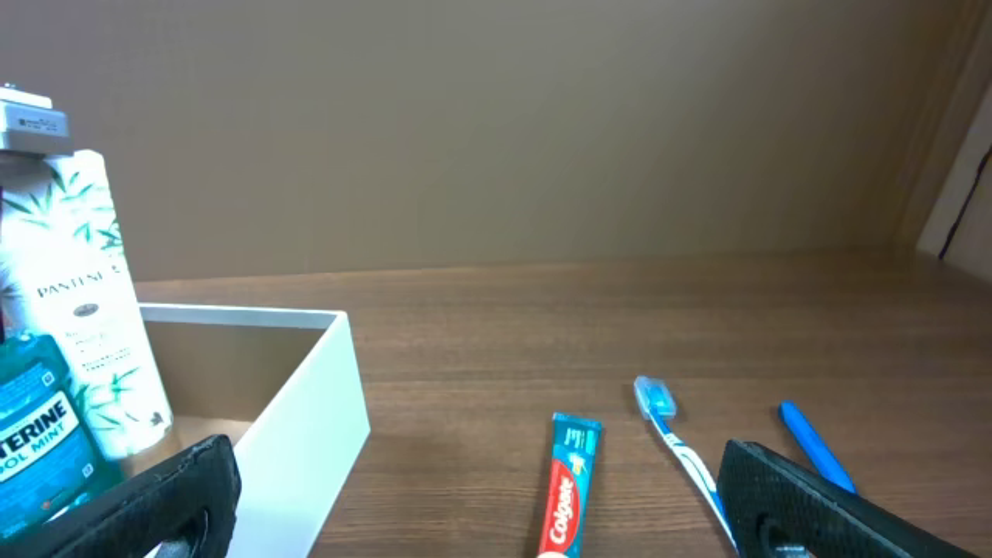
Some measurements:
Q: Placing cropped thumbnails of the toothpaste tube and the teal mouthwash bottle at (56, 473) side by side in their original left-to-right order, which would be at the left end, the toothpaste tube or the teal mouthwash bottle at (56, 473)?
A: the teal mouthwash bottle
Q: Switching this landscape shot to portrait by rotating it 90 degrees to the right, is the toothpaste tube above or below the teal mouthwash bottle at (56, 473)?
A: below
